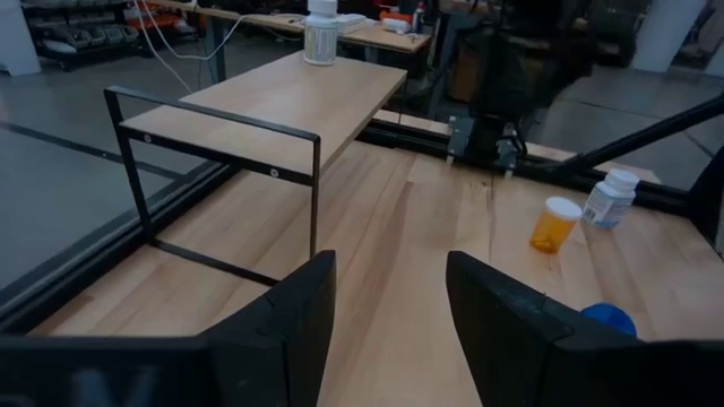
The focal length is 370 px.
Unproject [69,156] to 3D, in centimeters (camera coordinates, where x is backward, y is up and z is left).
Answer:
(-220.9, 30.6, 179.9)

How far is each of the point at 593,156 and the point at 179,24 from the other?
450.4 centimetres

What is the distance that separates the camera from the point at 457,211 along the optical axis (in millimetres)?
552

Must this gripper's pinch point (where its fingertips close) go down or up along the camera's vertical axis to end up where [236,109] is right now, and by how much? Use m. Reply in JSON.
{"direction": "up", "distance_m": 0.126}

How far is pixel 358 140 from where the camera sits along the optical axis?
720 mm

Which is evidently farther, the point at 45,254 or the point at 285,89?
the point at 45,254

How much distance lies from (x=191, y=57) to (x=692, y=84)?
6.170 m

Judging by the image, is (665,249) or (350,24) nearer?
(665,249)

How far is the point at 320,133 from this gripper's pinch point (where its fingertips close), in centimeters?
28.2

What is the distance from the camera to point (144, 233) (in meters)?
0.412

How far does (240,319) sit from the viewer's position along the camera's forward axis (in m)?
0.064

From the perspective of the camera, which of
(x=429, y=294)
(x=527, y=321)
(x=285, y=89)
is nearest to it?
(x=527, y=321)

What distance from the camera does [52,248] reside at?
159.6 cm

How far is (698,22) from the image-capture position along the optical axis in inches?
175.02

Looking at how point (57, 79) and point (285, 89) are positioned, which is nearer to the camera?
point (285, 89)

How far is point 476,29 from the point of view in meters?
0.426

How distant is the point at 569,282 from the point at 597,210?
168 millimetres

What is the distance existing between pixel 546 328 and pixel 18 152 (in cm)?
302.7

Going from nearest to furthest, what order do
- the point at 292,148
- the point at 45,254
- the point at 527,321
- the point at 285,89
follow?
the point at 527,321 < the point at 292,148 < the point at 285,89 < the point at 45,254

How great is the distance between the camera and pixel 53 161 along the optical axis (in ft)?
7.068

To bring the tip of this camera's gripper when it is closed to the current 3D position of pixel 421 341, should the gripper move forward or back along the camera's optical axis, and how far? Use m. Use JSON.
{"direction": "forward", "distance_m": 0.244}

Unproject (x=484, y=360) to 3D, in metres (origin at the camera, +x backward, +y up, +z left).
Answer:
(-0.082, -0.034, -0.027)

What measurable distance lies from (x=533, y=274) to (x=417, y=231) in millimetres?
154

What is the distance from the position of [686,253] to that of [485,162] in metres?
0.322

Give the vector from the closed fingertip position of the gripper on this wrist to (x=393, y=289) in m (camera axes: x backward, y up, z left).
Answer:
(-0.295, -0.073, -0.022)

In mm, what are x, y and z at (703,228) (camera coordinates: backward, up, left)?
(-587, -36, -549)

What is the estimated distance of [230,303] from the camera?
36.3 cm
